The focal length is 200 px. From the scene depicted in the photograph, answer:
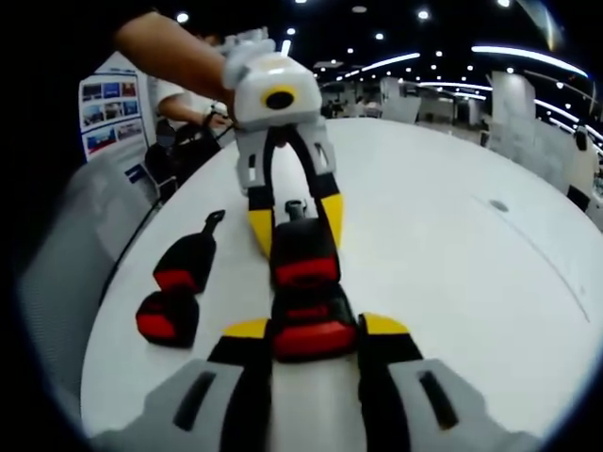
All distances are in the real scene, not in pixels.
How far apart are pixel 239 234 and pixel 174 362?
159 millimetres

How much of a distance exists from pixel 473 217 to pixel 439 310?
16.7 centimetres

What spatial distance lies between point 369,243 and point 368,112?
5433mm

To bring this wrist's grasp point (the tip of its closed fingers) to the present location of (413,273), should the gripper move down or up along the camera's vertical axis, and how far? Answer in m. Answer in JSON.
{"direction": "up", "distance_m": 0.026}

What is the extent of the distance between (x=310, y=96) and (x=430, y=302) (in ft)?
0.577

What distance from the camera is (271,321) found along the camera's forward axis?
0.347 feet

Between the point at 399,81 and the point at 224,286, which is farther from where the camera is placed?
the point at 399,81

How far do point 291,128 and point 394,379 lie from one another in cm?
19.8

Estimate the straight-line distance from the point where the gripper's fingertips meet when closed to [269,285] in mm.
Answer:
51

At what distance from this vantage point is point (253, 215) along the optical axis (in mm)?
171

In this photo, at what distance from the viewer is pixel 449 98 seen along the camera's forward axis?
347.9cm

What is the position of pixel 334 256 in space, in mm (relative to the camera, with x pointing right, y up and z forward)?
(18, -18, 137)

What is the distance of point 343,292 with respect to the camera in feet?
0.390

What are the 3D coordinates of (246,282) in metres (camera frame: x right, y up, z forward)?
(-0.054, -0.045, 0.164)

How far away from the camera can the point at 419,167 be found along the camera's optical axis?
355 millimetres

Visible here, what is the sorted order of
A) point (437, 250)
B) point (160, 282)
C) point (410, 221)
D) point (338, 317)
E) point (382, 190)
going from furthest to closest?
point (382, 190)
point (410, 221)
point (437, 250)
point (160, 282)
point (338, 317)

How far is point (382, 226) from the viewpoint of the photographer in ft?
0.677

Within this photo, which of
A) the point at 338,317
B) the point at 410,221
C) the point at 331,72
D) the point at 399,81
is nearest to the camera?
the point at 338,317

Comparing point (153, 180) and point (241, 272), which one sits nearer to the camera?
point (241, 272)

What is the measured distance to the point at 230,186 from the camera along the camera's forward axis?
0.365 m

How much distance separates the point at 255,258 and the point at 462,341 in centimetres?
19.2

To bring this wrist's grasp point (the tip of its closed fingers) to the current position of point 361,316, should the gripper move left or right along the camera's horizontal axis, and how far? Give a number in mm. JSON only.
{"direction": "right", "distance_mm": 27}

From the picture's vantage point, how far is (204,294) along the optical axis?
0.155 meters

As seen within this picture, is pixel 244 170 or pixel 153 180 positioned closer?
pixel 244 170

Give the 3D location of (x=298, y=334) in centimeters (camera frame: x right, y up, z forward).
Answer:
(-0.6, -5.6, 9.6)

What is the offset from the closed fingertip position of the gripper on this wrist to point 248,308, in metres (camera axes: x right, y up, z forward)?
(-0.051, 0.001, 0.016)

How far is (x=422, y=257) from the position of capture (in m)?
0.160
